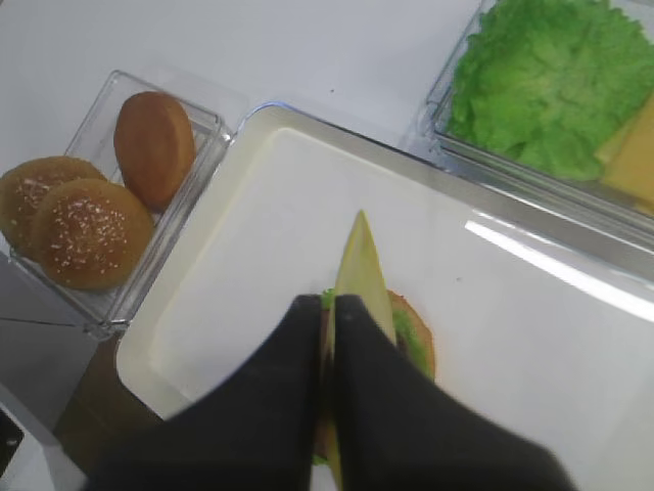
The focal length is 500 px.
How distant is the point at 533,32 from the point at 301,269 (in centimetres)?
22.3

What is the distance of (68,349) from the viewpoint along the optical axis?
4.426 feet

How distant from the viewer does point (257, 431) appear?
0.061 metres

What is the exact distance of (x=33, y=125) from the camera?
540 mm

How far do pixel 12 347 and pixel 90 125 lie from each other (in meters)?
0.954

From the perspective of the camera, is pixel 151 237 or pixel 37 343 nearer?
pixel 151 237

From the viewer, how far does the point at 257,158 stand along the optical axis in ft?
1.374

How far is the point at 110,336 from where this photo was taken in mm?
381

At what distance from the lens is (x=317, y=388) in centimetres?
11.0

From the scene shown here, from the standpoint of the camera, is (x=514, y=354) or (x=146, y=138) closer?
(x=514, y=354)

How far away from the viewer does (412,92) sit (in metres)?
0.383

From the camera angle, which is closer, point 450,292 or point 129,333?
point 450,292

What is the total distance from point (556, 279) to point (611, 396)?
0.234 feet

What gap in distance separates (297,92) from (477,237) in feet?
0.644

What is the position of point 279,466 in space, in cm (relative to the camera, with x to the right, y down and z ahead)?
(-0.5, 2.4, 5.1)

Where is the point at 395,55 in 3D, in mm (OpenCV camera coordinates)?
(52, -138, 397)

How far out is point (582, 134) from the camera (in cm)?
29.7

